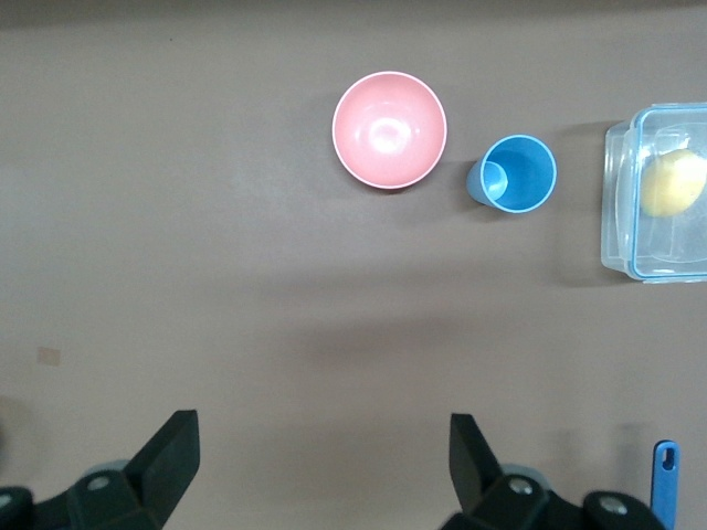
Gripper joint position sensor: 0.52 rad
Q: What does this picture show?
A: It shows a few dishes and a clear container on a plain greyish surface, seen from above with dark gripper fingers at the bottom.
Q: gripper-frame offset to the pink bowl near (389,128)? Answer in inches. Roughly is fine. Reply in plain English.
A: That's 2in right, 7in up and 16in forward.
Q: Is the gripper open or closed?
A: The gripper is open.
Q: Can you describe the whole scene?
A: A pink bowl and a blue cup sit near each other on a plain greyish surface, with a clear container holding a pale yellow rounded item at the right edge. Two dark gripper fingers reach in from the bottom, and a blue handle-like piece with a hole in it is at the lower right.
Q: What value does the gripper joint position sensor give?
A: 0.52 rad
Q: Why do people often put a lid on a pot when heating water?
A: A lid keeps heat in, so the water boils sooner.
